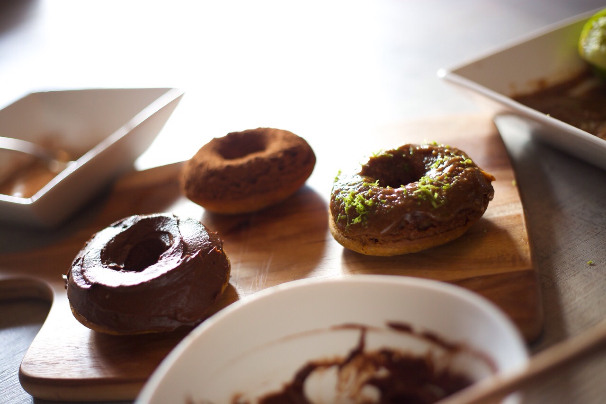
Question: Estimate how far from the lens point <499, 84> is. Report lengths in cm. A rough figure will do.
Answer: 50 cm.

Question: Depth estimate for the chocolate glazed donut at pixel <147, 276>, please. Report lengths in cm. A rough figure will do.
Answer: 36 cm.

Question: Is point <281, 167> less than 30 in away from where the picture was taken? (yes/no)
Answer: Yes.

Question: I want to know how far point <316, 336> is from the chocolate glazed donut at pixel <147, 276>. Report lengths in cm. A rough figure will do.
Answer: 10 cm.

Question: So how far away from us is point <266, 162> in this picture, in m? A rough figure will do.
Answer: 0.44 m.

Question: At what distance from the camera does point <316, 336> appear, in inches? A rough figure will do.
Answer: 12 in.

